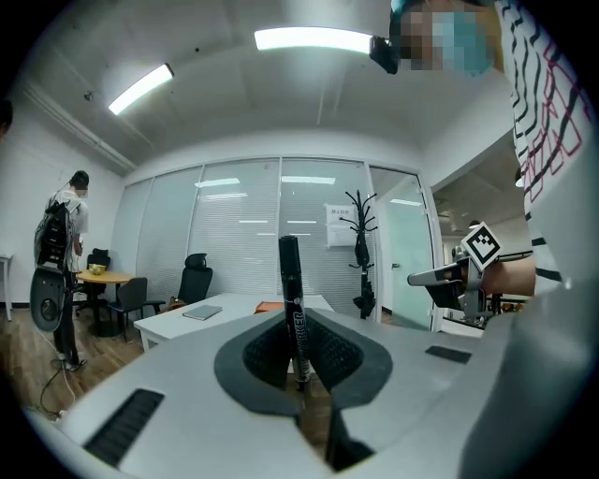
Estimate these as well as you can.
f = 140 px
the point at column 360, row 252-the point at column 227, row 116 closer to camera: The point at column 360, row 252.
the point at column 333, row 225-the point at column 360, row 226 closer to camera: The point at column 360, row 226.
the point at column 192, row 302-the point at column 306, row 153 closer to camera: The point at column 192, row 302.
